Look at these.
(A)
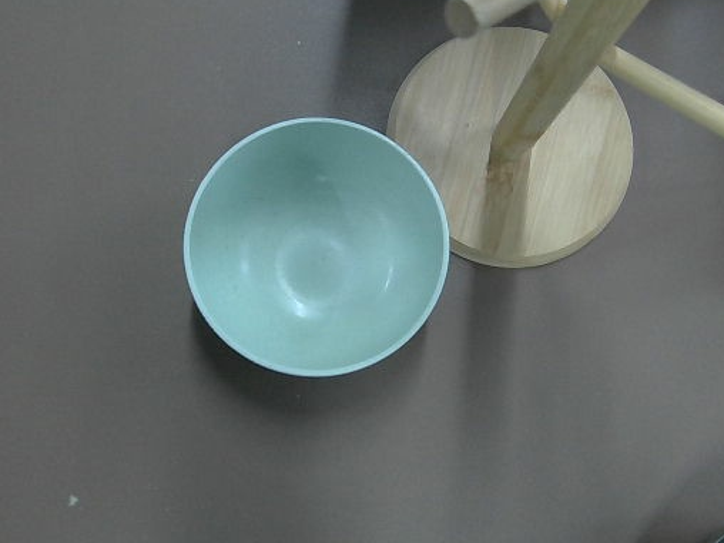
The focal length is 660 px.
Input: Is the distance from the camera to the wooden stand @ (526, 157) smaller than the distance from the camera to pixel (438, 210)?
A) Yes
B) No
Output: B
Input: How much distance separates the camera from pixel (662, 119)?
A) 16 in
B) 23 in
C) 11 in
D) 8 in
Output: A
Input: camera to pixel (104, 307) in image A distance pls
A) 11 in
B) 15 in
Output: B
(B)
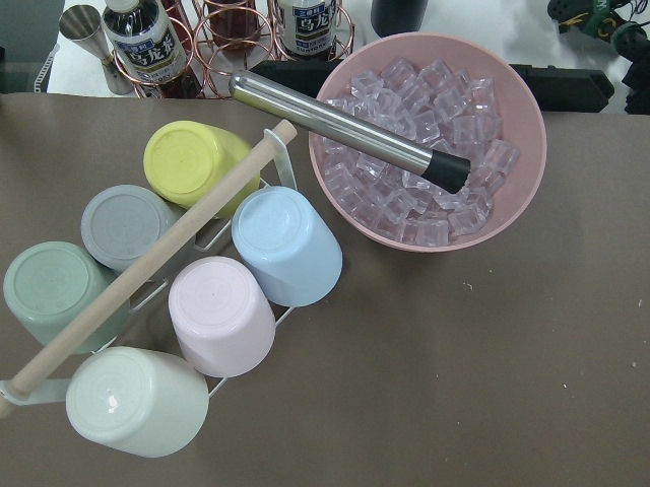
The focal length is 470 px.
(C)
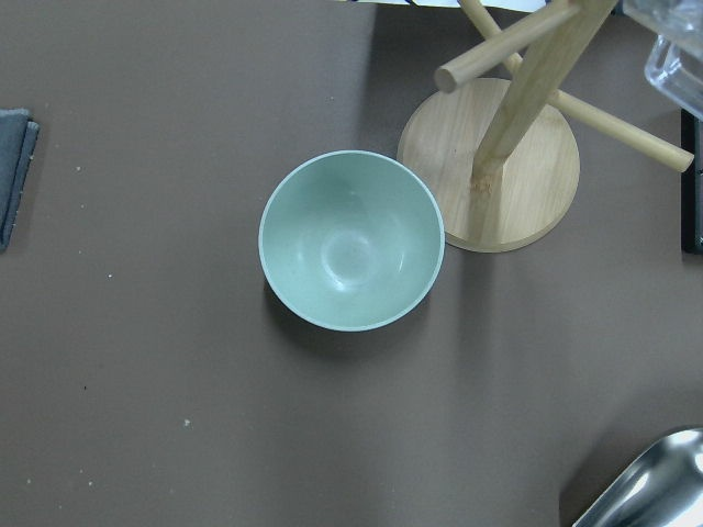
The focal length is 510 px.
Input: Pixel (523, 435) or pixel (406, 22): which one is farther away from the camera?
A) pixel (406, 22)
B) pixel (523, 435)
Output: A
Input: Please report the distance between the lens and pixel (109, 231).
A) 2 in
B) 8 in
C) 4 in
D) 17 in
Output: D
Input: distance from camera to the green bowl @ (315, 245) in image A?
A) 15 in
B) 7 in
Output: A
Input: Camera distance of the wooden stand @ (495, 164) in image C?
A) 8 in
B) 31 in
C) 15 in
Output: C
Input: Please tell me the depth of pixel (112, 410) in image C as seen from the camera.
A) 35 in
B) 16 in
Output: B
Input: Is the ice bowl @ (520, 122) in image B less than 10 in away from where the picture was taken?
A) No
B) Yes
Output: A
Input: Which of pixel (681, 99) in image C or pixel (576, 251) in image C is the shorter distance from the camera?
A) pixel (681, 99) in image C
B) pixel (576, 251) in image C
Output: A
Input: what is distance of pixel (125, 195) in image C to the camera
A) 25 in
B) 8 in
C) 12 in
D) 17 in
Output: D
